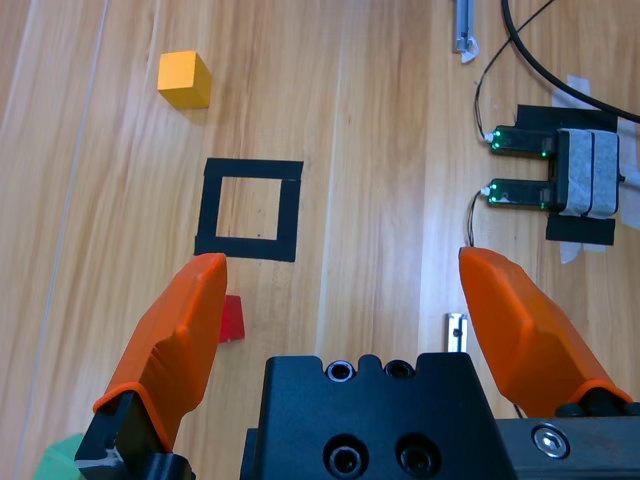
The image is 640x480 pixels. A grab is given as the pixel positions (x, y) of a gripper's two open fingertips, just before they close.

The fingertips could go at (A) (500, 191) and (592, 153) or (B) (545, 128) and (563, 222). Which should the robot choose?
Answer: B

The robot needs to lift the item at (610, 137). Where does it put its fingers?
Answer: [[541, 220], [547, 126]]

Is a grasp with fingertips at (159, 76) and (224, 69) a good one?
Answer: Yes

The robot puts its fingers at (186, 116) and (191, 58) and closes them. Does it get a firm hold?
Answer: Yes

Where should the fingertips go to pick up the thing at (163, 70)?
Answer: [[155, 92], [226, 73]]

